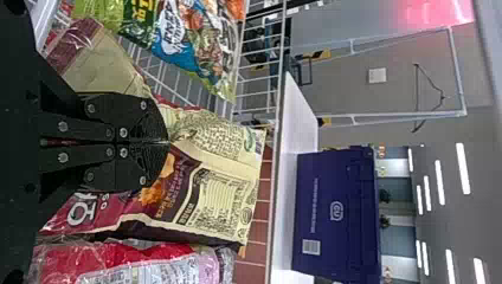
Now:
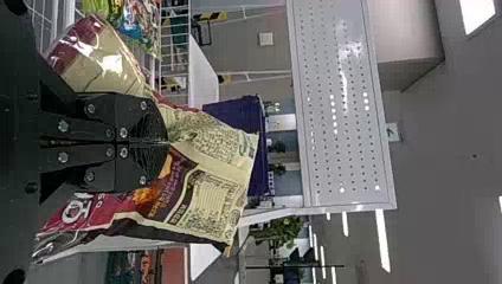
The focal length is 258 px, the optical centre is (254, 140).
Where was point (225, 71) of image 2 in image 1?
[327, 113]
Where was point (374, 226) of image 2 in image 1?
out of view
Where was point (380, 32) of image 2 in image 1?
out of view
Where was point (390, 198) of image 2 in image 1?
out of view
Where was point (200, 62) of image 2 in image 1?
[298, 102]
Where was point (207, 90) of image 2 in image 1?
[304, 135]
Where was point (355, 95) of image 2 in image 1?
out of view
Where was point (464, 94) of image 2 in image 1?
out of view
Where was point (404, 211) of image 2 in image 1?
out of view
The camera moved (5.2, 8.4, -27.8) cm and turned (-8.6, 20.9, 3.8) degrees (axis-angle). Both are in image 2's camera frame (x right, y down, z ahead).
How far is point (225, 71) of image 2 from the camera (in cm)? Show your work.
In image 1: (327, 113)
Lens distortion: small
Corrected for the turn = (327, 113) rotated by (8.6, -20.9, -3.8) degrees = (228, 72)
Shift in x = 228 - 225 = 3 px, too small to triangulate
Estimated depth ≈ 242.4 cm
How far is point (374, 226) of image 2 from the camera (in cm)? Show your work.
In image 1: out of view, so can't triangulate
Estimated depth ≈ 401.6 cm
